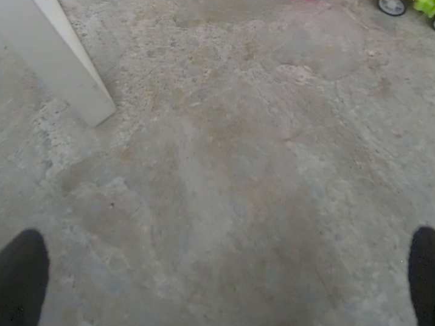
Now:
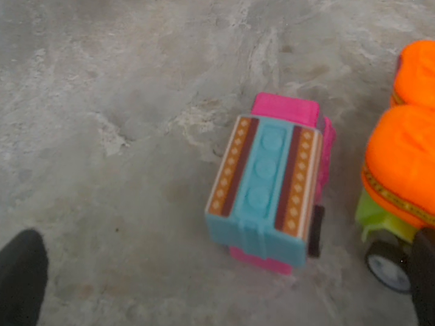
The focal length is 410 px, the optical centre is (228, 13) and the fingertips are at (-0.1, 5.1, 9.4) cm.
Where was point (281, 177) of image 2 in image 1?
out of view
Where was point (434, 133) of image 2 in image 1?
out of view
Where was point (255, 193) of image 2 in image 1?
out of view
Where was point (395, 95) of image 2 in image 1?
out of view
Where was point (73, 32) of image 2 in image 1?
out of view
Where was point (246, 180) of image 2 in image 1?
out of view
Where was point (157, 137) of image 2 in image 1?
out of view
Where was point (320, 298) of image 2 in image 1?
[346, 12]
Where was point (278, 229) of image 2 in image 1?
out of view
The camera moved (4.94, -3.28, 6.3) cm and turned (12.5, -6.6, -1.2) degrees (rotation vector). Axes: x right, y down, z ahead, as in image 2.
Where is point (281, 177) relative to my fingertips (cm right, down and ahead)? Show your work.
In image 1: out of view, so can't triangulate
Depth by eye: about 10.4 cm
Right of the camera: about 1.4 cm
Down from the camera: about 3.9 cm
From the fingertips = (right, down, depth) - fingertips = (1.4, 3.9, 10.4) - (-0.1, 5.1, 9.4) = (1.5, -1.2, 1.0) cm
Between the fingers? maybe
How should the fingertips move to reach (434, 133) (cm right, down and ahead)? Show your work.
In image 1: out of view, so can't triangulate
Depth by eye: about 10.3 cm
Right of the camera: about 5.2 cm
Down from the camera: about 2.8 cm
From the fingertips = (right, down, depth) - fingertips = (5.2, 2.8, 10.3) - (-0.1, 5.1, 9.4) = (5.3, -2.3, 0.9) cm
Between the fingers? no
